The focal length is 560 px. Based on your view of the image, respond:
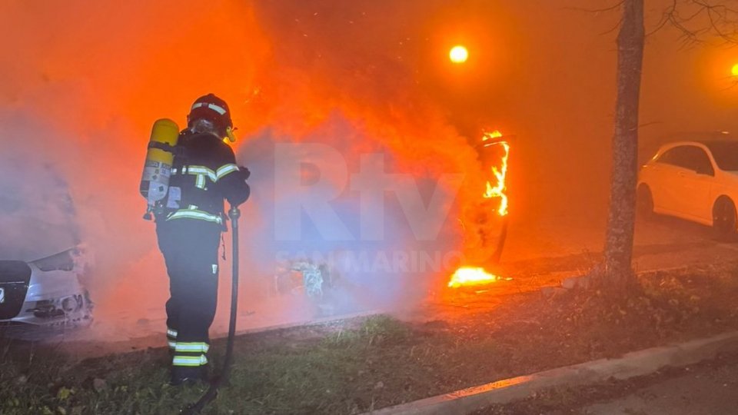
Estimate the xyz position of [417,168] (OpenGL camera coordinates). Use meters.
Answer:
(0.60, 0.48, -7.00)

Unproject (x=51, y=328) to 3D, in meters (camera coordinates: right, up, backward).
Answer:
(-2.73, -1.04, -4.85)

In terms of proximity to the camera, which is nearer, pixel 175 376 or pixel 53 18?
pixel 175 376

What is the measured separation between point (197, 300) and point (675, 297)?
16.0 feet

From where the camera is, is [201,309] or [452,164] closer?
[201,309]

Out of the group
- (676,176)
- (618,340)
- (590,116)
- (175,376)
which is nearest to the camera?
(175,376)

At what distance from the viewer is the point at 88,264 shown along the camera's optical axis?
5.58 meters

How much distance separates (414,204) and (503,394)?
323 cm

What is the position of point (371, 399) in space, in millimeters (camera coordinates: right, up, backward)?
(19, -1331, -3906)

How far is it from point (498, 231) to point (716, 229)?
5.15 metres

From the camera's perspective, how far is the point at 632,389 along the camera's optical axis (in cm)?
447

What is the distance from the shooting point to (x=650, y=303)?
557 cm

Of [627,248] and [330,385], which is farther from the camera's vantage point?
[627,248]

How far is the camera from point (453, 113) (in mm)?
7359

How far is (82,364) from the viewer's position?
416cm

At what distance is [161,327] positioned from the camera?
17.2ft

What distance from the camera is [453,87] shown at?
27.6ft

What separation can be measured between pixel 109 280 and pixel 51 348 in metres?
1.60

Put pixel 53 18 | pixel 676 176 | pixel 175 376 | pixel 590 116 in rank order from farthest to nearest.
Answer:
pixel 590 116, pixel 676 176, pixel 53 18, pixel 175 376

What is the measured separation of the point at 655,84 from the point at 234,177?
1195 cm

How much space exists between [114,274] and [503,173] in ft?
15.0

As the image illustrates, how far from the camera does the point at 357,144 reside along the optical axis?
693 cm

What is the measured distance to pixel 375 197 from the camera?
22.9 feet
